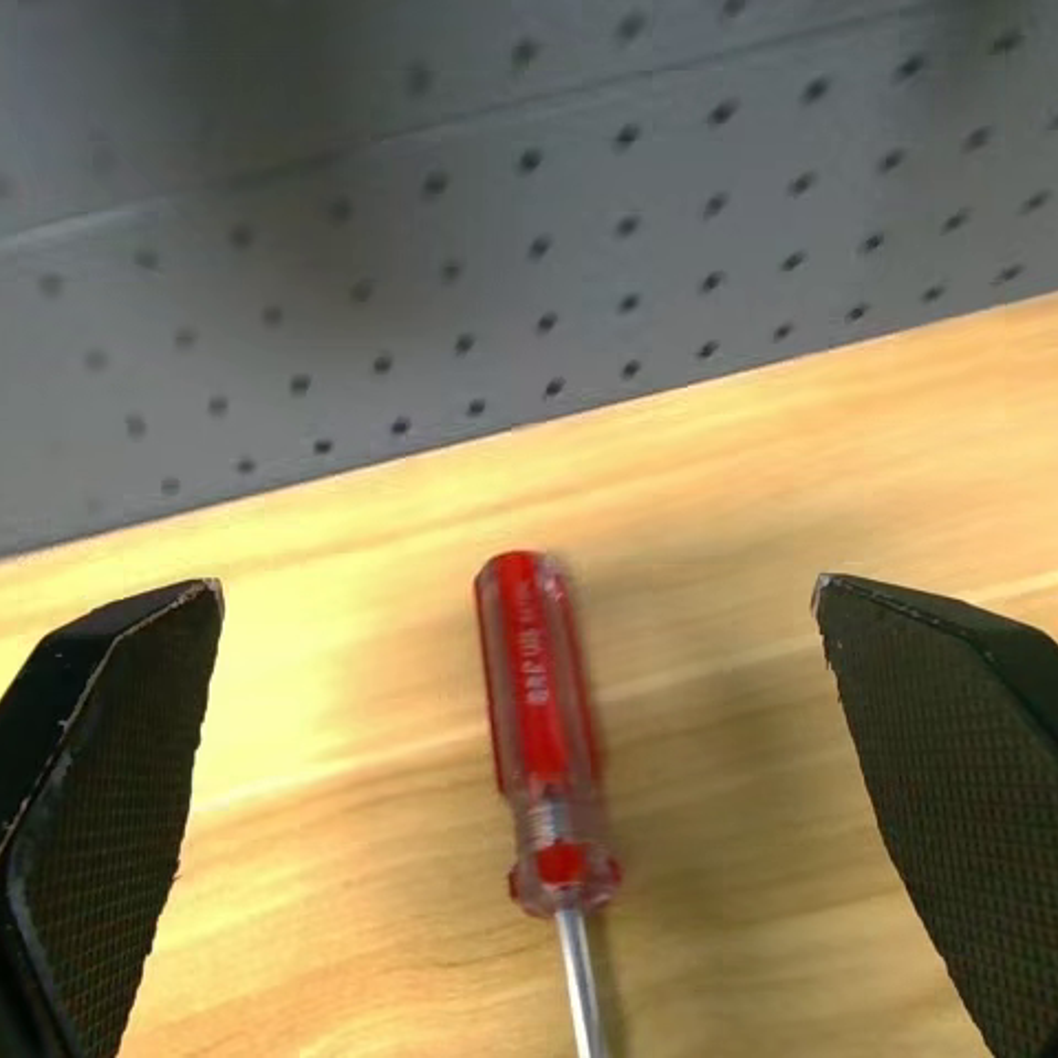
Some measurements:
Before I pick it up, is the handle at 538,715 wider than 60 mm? no
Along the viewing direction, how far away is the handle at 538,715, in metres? Approximately 0.193 m.
